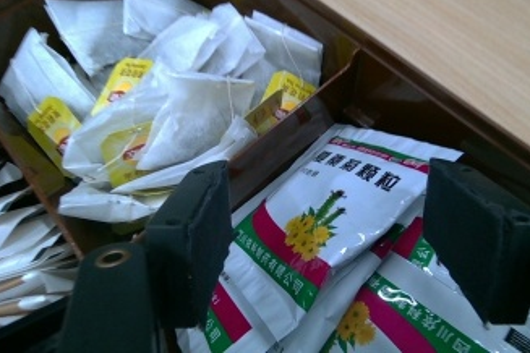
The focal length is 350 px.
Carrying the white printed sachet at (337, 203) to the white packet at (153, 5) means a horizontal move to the left in the frame.
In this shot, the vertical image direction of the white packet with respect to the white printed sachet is up.
